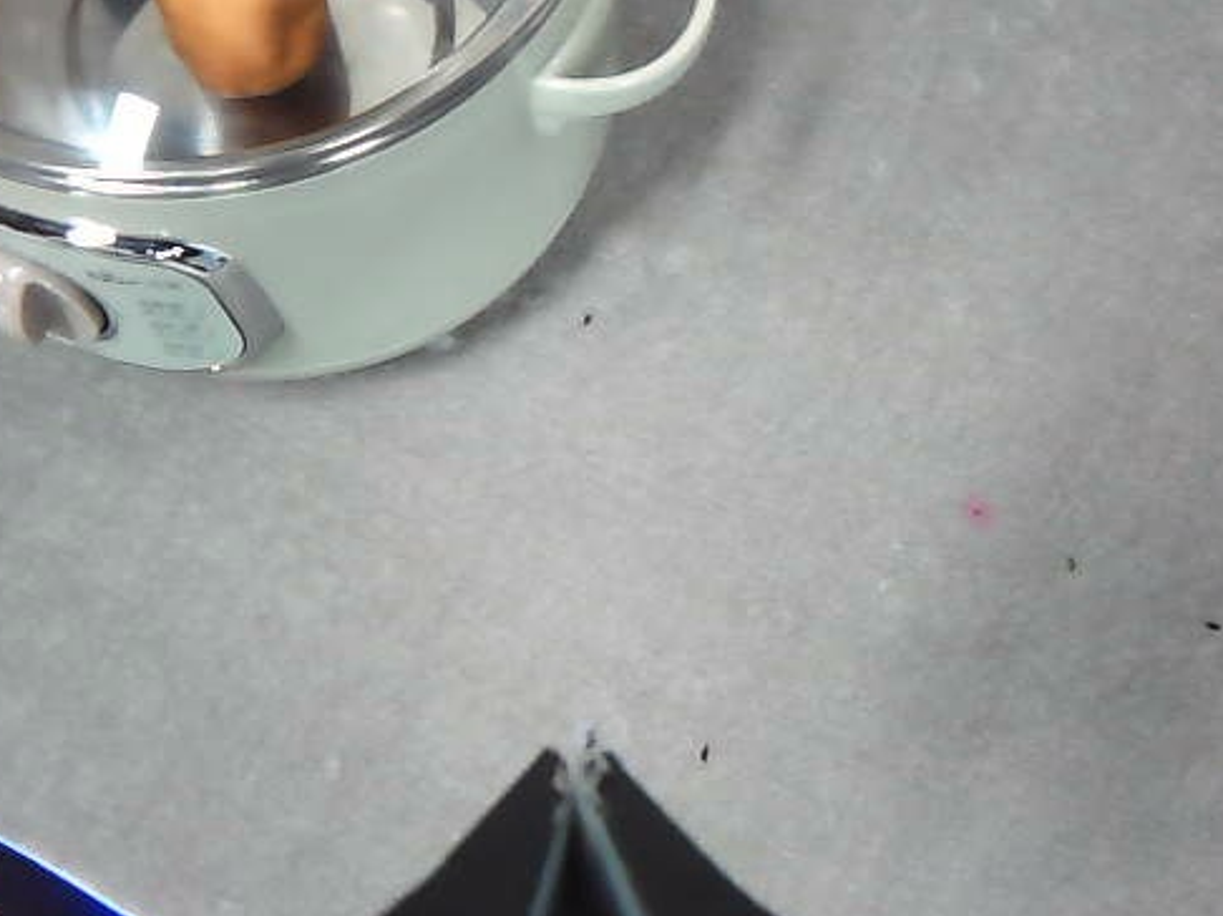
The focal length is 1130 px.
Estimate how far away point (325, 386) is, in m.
0.417
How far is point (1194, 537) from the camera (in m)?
0.413
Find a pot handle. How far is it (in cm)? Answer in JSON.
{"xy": [562, 99], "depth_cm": 31.4}
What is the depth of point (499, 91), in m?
0.303
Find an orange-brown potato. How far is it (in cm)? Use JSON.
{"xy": [245, 16], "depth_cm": 34.2}
